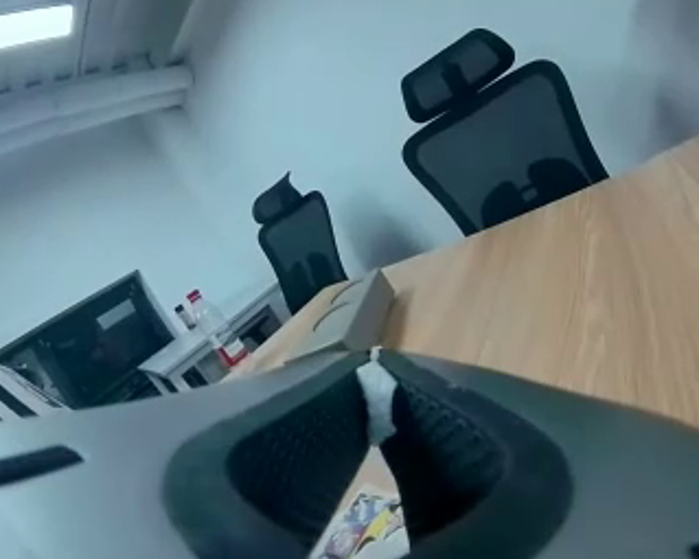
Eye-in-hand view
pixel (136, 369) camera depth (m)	2.48
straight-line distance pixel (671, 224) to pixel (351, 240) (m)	1.82
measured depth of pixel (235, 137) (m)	2.21
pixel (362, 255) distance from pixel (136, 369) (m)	2.03
